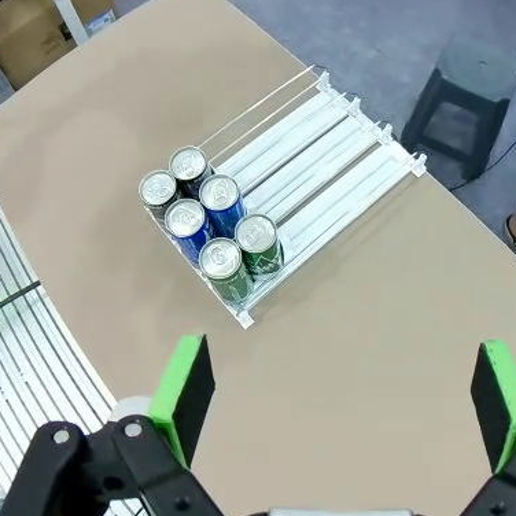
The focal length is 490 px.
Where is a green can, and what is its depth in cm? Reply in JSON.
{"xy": [257, 238], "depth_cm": 59.1}
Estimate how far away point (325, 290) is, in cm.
71.1
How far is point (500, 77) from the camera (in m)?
1.47
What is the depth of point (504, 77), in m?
1.47
